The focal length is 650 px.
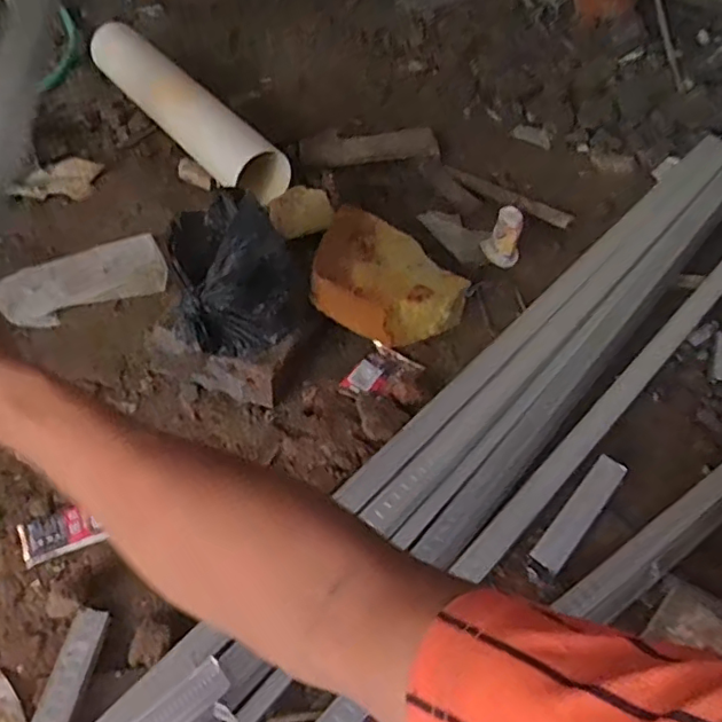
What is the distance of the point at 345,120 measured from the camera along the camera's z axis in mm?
1411

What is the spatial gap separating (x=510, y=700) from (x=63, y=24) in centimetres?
174.3

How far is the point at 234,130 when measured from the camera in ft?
3.94

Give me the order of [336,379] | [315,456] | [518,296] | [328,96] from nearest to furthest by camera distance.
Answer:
[315,456]
[336,379]
[518,296]
[328,96]

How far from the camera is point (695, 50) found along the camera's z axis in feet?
4.62

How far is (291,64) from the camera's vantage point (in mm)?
1446

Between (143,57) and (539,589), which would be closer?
(539,589)

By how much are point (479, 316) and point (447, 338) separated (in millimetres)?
78

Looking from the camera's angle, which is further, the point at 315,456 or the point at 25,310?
the point at 25,310

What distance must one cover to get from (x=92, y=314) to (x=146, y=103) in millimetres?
531

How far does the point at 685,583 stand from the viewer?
0.72 m

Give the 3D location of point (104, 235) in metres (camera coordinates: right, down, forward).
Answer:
(-0.451, -0.221, 1.139)

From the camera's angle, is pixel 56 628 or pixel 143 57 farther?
pixel 143 57

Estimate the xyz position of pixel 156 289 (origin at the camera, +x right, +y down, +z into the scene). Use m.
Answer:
(-0.330, -0.115, 1.042)

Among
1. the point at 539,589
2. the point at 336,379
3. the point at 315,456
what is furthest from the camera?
the point at 336,379

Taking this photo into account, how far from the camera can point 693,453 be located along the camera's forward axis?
2.890 feet

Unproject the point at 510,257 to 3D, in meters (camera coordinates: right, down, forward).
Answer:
(0.252, -0.175, 1.092)

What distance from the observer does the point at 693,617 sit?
681 millimetres

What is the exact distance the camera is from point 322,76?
4.682 feet

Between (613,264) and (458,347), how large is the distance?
0.863 ft

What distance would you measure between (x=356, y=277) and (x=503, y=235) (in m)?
0.30

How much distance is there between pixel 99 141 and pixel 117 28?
0.788 feet

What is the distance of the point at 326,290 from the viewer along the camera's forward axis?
0.90m
